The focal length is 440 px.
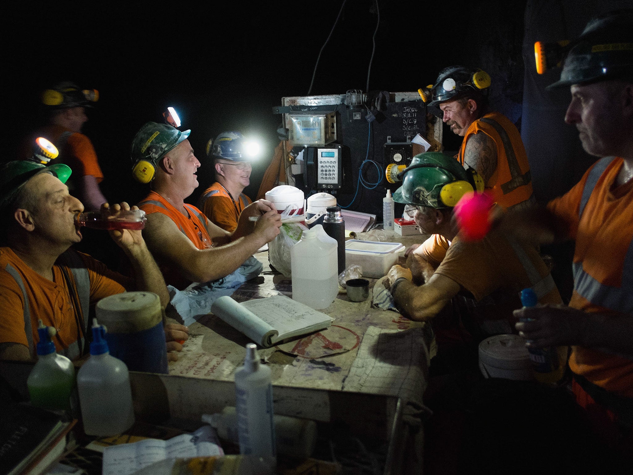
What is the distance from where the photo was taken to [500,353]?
6.60 ft

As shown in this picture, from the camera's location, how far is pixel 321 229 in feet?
7.92

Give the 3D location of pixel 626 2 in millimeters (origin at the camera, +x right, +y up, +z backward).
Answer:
(2296, 1742, -3277)

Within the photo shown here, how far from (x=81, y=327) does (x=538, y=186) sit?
4961mm

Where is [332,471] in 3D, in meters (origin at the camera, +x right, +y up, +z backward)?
(0.04, -0.57, -1.08)

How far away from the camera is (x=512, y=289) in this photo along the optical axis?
237 cm

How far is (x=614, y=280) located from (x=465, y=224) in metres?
0.81

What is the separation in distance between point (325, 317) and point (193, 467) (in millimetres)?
1117

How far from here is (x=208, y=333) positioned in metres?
2.09

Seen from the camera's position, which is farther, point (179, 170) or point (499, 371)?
point (179, 170)

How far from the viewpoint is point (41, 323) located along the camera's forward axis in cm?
132

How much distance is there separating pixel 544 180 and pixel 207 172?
4.85 meters

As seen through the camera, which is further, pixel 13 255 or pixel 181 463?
pixel 13 255

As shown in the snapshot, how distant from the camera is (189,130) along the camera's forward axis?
307 centimetres

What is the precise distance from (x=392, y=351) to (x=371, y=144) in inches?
136

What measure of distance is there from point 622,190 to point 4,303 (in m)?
2.49

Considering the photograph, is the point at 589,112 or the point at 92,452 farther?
the point at 589,112

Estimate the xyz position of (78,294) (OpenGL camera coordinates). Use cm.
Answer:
(-121, -29, -225)

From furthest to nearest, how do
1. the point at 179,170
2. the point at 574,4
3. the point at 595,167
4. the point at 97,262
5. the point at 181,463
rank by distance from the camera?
the point at 574,4 → the point at 179,170 → the point at 97,262 → the point at 595,167 → the point at 181,463

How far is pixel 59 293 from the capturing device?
213 centimetres

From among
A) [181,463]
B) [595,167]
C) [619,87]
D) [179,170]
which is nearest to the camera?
[181,463]

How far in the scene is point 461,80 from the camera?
12.9 ft

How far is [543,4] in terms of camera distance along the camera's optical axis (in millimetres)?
4613
